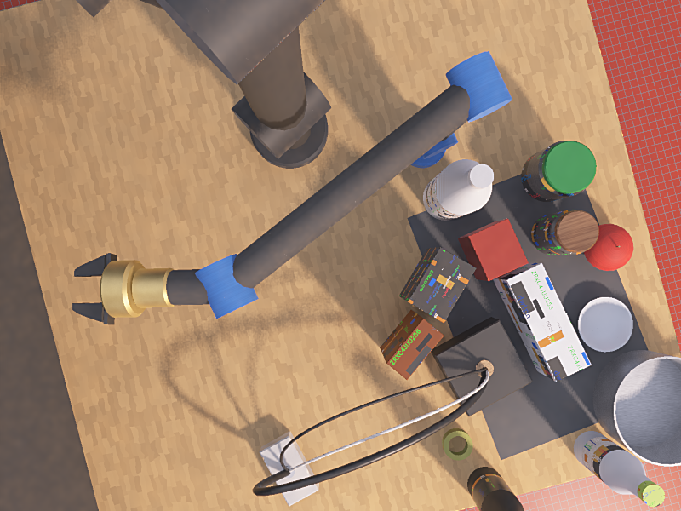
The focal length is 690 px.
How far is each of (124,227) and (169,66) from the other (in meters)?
0.283

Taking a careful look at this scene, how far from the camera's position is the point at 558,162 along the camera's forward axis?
1.032 metres

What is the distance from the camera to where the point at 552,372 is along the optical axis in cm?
105.3

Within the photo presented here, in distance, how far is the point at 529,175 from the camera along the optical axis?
1105 millimetres

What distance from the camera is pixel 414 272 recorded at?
3.676 feet

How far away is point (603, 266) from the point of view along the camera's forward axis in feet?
3.625

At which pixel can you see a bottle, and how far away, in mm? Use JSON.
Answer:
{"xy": [616, 467], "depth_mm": 1000}

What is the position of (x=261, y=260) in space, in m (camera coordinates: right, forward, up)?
(-0.095, 0.823, -0.006)

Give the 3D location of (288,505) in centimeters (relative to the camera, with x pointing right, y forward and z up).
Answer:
(-8.4, 112.1, -40.8)

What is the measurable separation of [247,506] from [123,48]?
2.630 feet

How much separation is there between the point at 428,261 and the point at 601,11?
3.797 ft

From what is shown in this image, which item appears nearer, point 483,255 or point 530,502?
point 483,255

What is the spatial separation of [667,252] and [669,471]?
0.576 m

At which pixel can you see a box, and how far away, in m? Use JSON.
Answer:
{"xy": [437, 283], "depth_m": 0.998}

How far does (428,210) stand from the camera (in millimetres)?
1143

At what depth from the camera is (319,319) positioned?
1.157 meters

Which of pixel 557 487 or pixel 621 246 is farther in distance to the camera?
pixel 557 487

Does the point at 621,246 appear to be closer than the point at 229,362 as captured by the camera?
Yes

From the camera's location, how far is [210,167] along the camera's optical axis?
1.159 metres
